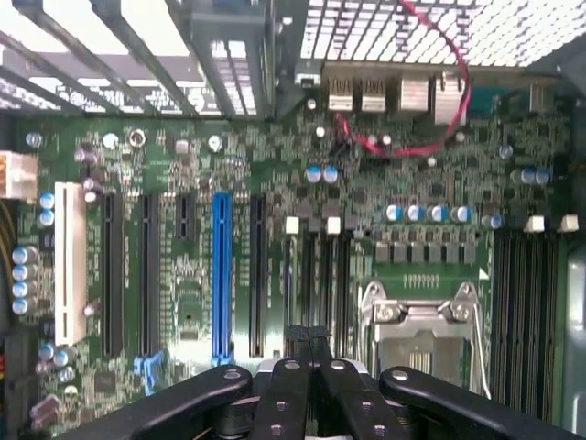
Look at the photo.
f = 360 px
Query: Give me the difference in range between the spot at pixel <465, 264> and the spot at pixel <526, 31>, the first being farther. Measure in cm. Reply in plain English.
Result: Depth difference is 7.4 cm.
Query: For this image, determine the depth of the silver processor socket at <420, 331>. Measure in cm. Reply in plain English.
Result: 21.0 cm.
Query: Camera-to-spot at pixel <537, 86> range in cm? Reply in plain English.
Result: Depth: 19.0 cm.
